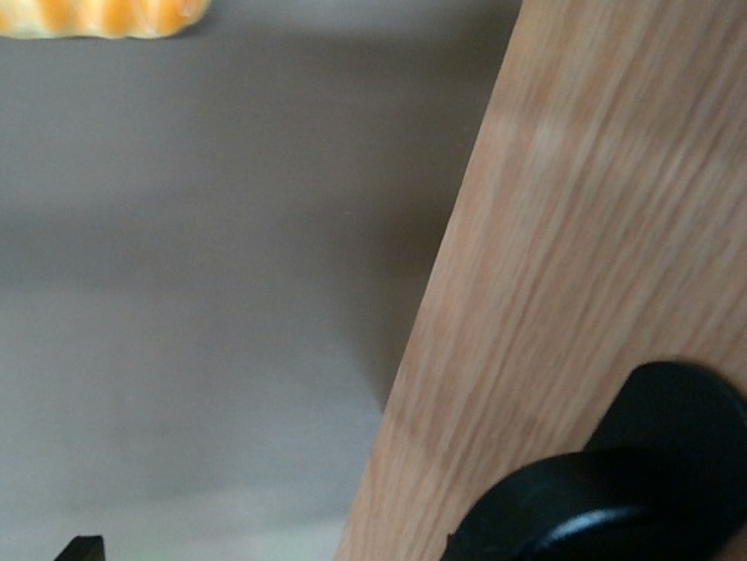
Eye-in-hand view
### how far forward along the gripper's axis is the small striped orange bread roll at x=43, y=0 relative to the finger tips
0.091 metres

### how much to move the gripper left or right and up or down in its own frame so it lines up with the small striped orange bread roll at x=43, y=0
0.094 metres left; 0.171 metres up

